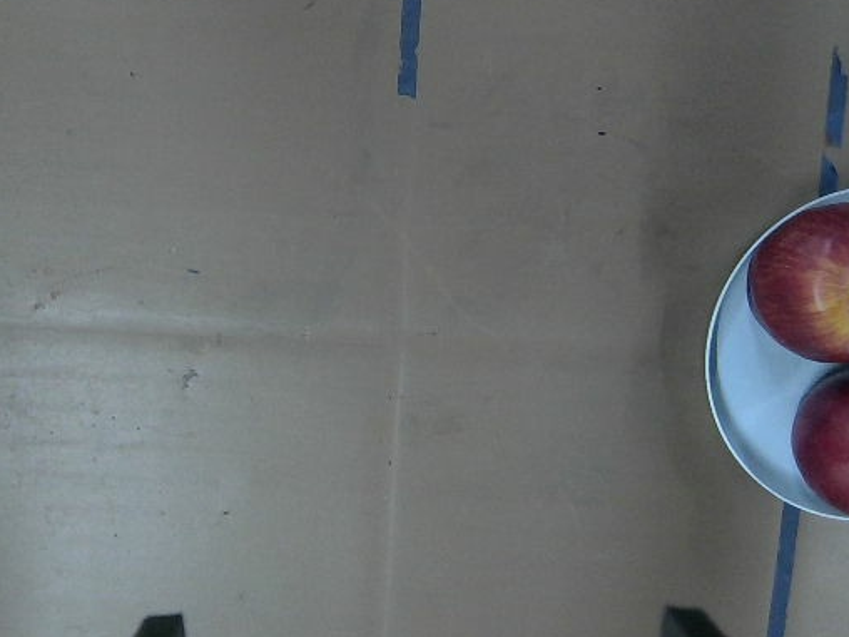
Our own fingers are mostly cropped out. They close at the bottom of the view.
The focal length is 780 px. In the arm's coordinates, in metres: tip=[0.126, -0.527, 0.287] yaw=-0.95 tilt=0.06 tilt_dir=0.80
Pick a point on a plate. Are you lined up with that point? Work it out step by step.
Plate: pixel (761, 382)
Spot straight below the gripper: (392, 429)
Error right in the picture ≈ 0.205 m
Error up in the picture ≈ 0.024 m
Picture right, in the arm's axes = (cos(yaw), sin(yaw)) = (cos(-0.95), sin(-0.95)) = (0.582, -0.813)
Picture up, in the arm's axes = (-sin(yaw), cos(yaw)) = (0.813, 0.582)
Move = error right × picture right + error up × picture up = 0.205 × (0.582, -0.813) + 0.024 × (0.813, 0.582) = (0.139, -0.153) m
New position = tip + move = (0.126, -0.527) + (0.139, -0.153) = (0.265, -0.680) m
Length of the move = √(0.139² + (-0.153)²) = 0.207 m
Lined up (within 0.02 m)? 0.207 ≥ 0.02, so no
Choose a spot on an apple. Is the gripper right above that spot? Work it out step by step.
Apple: pixel (819, 273)
Spot straight below the gripper: (392, 429)
Error right in the picture ≈ 0.202 m
Error up in the picture ≈ 0.081 m
Picture right, in the arm's axes = (cos(yaw), sin(yaw)) = (cos(-0.95), sin(-0.95)) = (0.582, -0.813)
Picture up, in the arm's axes = (-sin(yaw), cos(yaw)) = (0.813, 0.582)
Move = error right × picture right + error up × picture up = 0.202 × (0.582, -0.813) + 0.081 × (0.813, 0.582) = (0.183, -0.117) m
New position = tip + move = (0.126, -0.527) + (0.183, -0.117) = (0.309, -0.644) m
Length of the move = √(0.183² + (-0.117)²) = 0.217 m
Lined up (within 0.02 m)? 0.217 ≥ 0.02, so no
